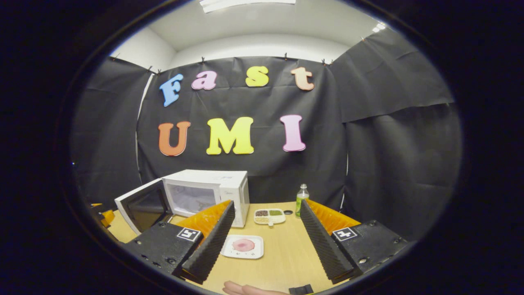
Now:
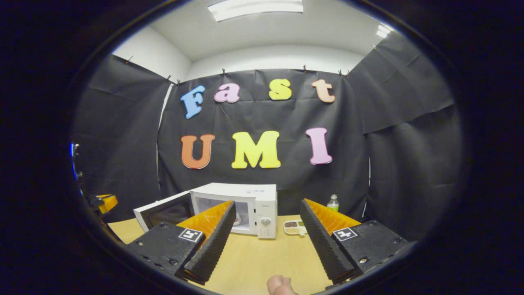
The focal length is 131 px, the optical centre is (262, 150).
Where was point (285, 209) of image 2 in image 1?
[256, 197]
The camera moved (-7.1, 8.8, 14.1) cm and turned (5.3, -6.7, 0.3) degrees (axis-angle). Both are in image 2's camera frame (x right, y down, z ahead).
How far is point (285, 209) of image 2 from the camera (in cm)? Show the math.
Match in image 1: (256, 197)
Lens distortion: too large to triangulate
Depth ≈ 70.2 cm
